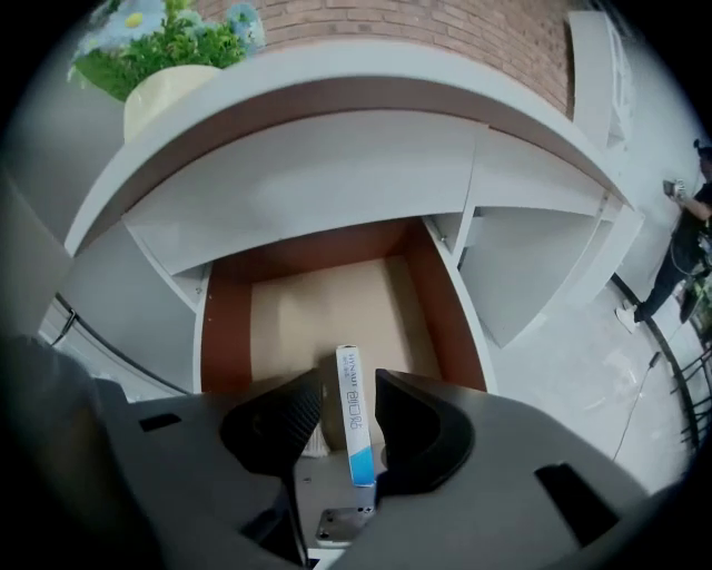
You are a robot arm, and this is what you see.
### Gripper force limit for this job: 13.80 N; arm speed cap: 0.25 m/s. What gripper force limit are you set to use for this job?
13.80 N

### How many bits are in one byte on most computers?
Eight bits.

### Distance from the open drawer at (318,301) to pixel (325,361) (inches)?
3.6 inches

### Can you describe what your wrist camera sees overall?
I see a wide, round fisheye view of white furniture with an open drawer that has reddish-brown sides and a pale base. A slim white and blue box with printed writing is between my dark gripper fingers. Flowers in a pale pot and a brick-patterned wall are at the top, and a person in dark clothes stands at the right.

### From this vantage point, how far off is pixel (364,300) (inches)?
10.4 inches

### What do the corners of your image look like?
Black, outside the round fisheye view.

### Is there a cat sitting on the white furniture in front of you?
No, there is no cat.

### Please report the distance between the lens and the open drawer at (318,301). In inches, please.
10.3 inches

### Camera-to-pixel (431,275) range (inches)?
8.1 inches

